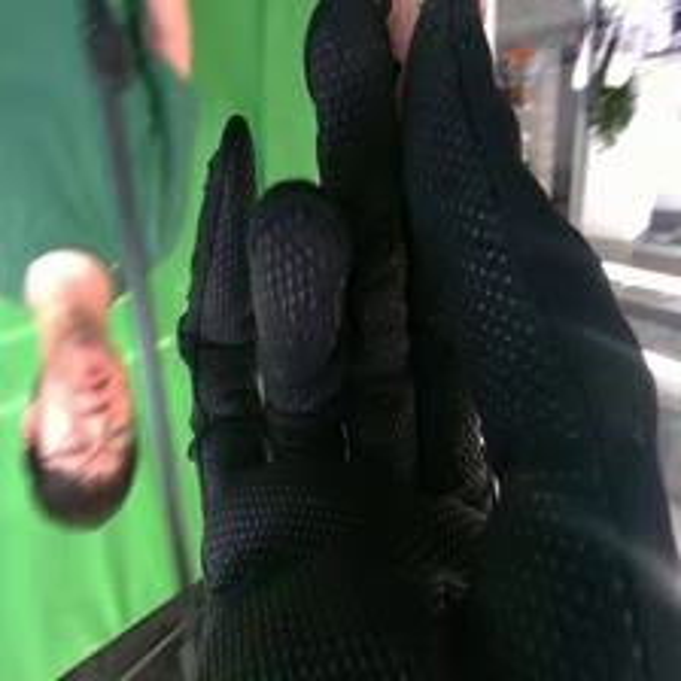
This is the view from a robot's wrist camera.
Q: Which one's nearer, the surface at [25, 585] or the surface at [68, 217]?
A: the surface at [68, 217]
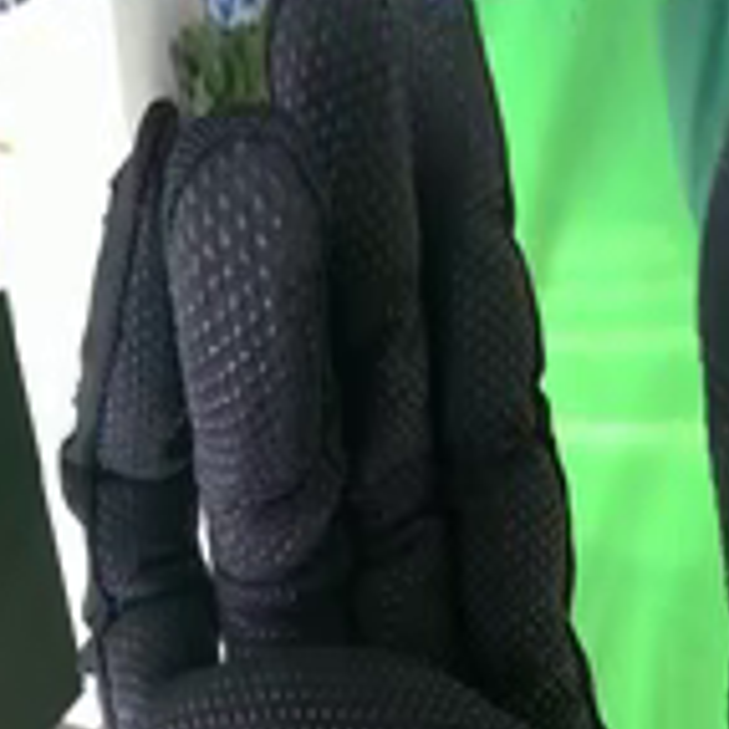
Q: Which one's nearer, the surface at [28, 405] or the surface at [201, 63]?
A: the surface at [28, 405]
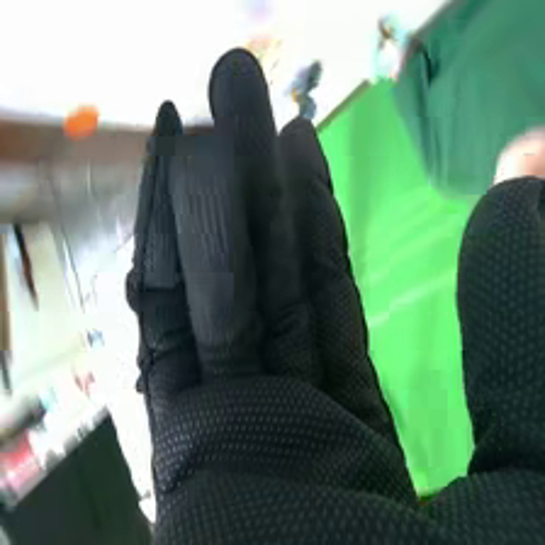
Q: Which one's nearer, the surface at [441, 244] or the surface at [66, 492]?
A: the surface at [66, 492]
